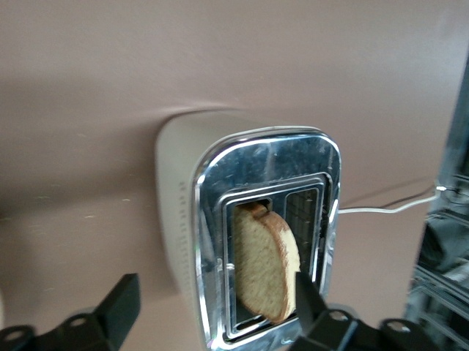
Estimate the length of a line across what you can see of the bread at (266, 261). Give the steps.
Physical size ≈ 10.5 cm
Endpoints: (264, 204), (269, 321)
Size in the image = √((269 - 264)² + (321 - 204)²) = 117 px
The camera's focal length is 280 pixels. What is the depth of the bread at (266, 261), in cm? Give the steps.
Distance = focal length · physical size / size in the image = 280 · 10.5 / 117 = 25.1 cm
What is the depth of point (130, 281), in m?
0.140
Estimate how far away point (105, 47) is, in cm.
31.3
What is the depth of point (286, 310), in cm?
23.1
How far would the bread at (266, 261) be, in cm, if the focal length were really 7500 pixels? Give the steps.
Distance = focal length · physical size / size in the image = 7500 · 10.5 / 117 = 673.1 cm
